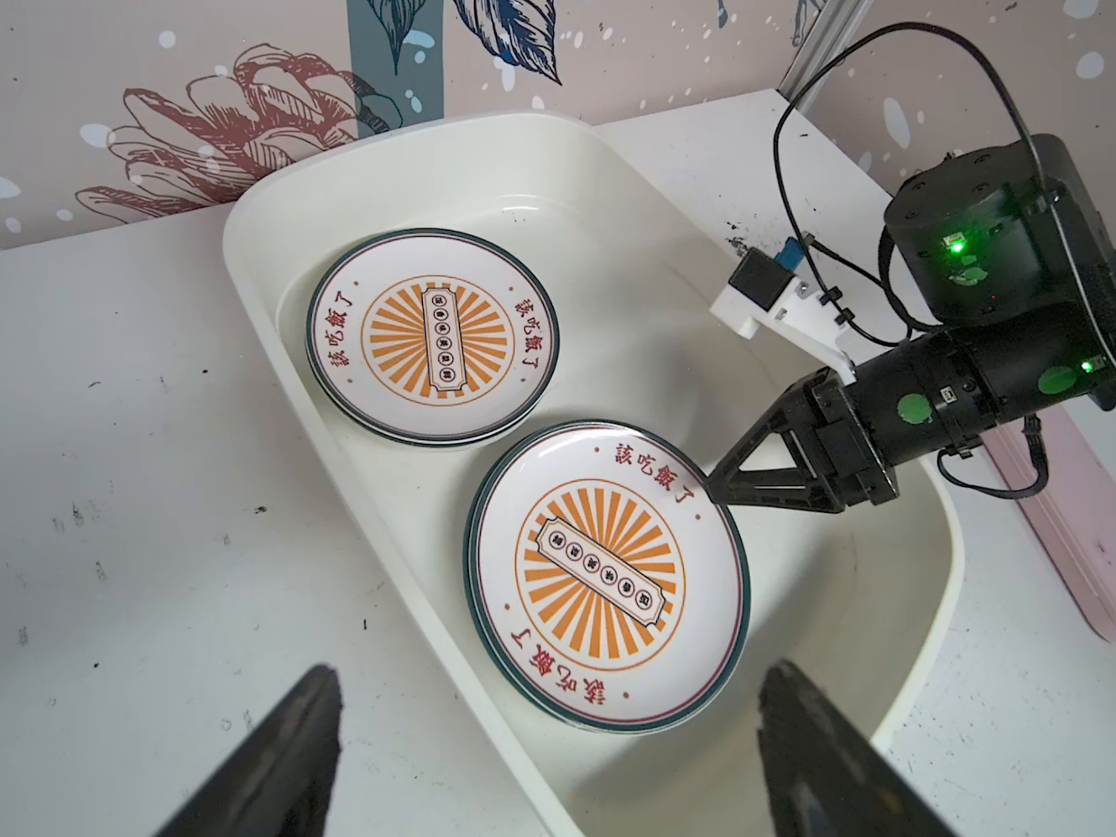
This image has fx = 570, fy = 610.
Input: Not the length, the width: how wide is the plate at <605, 562>? Use metres.
Output: 0.188
Input: what is distance of the plate at <605, 562> to the camera
Use metres.
Output: 0.373
